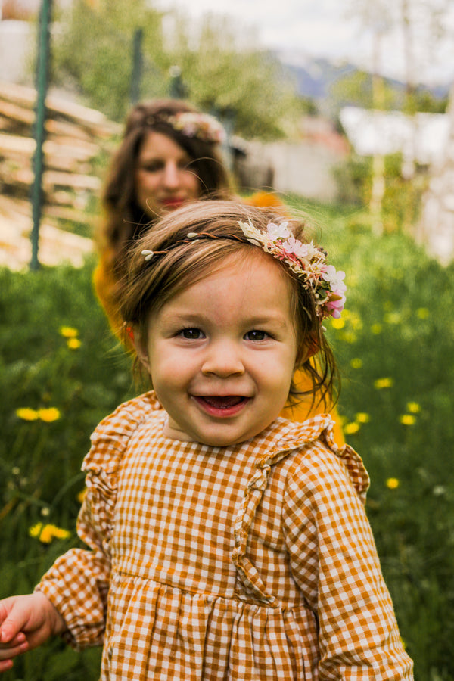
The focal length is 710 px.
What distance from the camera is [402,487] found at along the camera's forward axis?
8.14ft

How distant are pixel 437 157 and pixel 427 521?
869 centimetres

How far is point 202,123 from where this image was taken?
3025 millimetres

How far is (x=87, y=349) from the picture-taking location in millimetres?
3297

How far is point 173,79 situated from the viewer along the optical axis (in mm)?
7910

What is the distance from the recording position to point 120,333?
1456 millimetres

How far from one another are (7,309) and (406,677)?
3.18m

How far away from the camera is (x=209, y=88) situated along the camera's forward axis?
2683cm

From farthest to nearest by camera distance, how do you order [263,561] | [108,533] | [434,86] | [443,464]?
1. [434,86]
2. [443,464]
3. [108,533]
4. [263,561]

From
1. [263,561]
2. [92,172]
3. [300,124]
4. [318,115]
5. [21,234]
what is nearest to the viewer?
[263,561]

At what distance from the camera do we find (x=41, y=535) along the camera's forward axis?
1818mm

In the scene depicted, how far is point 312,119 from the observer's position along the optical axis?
43.2 metres

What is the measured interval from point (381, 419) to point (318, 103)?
130 feet

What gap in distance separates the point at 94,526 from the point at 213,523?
31cm

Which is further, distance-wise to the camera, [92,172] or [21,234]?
[92,172]

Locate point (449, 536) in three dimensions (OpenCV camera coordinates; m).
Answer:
(0.68, 0.60, 2.16)

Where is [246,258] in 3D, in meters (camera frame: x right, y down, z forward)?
(0.03, -0.13, 1.13)

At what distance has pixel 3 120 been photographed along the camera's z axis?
609 cm

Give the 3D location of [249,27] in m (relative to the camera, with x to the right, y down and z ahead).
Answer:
(0.89, -12.51, 28.42)

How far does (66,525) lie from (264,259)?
1.21 m

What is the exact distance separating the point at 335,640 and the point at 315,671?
106mm

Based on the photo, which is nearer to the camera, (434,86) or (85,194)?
(85,194)

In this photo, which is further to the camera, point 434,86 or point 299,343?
point 434,86
